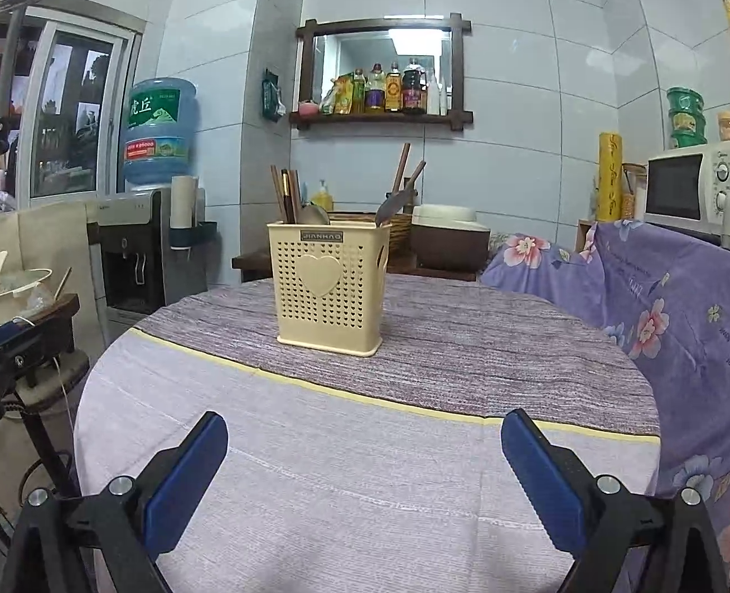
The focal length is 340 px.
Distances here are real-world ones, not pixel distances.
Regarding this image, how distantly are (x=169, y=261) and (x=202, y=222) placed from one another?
0.190m

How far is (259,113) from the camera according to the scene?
1.138m

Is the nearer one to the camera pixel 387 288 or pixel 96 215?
pixel 387 288

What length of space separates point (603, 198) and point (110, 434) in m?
1.458

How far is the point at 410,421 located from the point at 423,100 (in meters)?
1.264

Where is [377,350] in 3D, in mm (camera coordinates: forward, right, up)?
(432, 16, -68)

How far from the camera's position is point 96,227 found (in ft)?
3.090

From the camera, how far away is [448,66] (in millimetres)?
1203

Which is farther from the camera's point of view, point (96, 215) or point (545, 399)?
point (96, 215)

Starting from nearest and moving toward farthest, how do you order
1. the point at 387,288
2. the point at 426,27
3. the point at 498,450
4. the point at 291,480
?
1. the point at 291,480
2. the point at 498,450
3. the point at 387,288
4. the point at 426,27

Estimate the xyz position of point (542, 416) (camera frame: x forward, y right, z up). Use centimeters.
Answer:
(27.7, 16.7, -11.0)

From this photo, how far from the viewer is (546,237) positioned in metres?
1.298

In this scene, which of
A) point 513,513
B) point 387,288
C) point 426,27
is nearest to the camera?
point 513,513

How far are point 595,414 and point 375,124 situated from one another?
1.377 m

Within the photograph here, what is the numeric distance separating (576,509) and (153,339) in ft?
1.698

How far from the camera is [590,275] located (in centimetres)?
89.2

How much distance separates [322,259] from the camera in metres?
0.391

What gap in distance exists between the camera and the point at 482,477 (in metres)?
0.213

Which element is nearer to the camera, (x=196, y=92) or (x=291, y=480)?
(x=291, y=480)

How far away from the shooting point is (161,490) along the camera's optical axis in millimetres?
60

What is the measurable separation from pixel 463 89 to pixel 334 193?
0.721 metres

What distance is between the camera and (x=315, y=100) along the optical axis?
1.372 m

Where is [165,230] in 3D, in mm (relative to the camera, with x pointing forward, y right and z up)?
(957, -637, 220)
